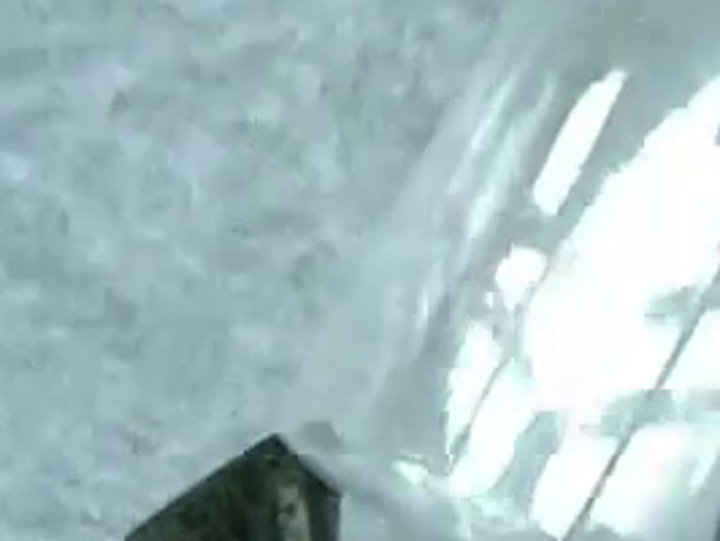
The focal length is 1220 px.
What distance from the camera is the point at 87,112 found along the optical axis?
16.4cm

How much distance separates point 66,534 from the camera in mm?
199

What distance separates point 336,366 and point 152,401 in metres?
0.029

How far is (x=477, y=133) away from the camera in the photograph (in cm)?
15.9

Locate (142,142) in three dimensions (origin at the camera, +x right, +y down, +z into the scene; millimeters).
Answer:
(-29, -17, 165)

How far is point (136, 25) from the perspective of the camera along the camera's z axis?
0.158 metres

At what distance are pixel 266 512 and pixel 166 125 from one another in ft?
0.223

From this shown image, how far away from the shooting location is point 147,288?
175 mm

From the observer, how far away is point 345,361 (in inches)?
7.00

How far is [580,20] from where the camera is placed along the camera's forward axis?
0.151 meters

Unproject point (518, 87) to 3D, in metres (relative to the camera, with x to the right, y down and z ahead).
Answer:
(0.020, -0.024, 0.155)

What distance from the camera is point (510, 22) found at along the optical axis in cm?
15.2

